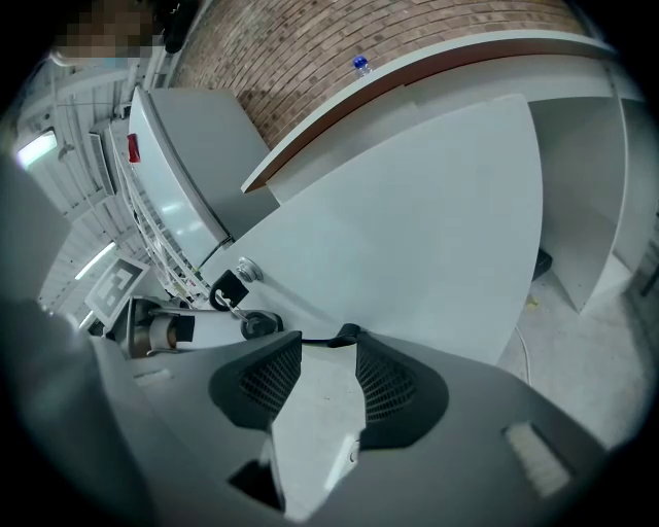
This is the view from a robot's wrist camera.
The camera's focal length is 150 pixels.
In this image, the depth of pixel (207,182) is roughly 454 mm.
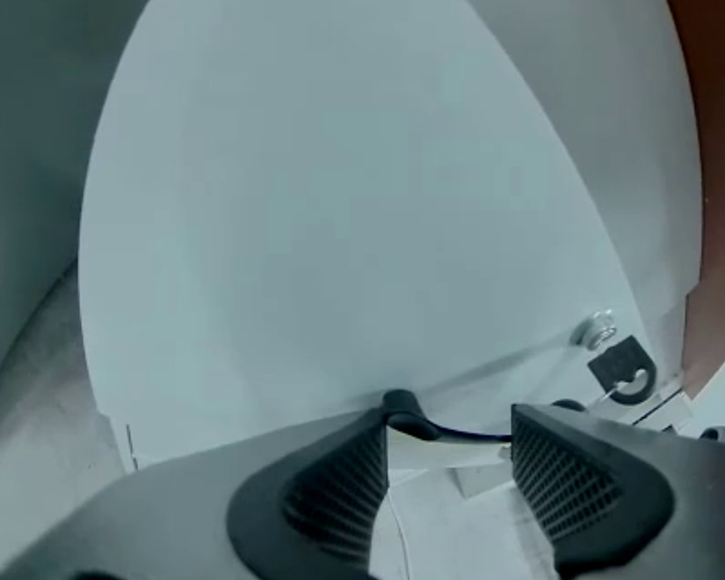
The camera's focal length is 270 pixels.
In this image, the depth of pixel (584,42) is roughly 47 mm.
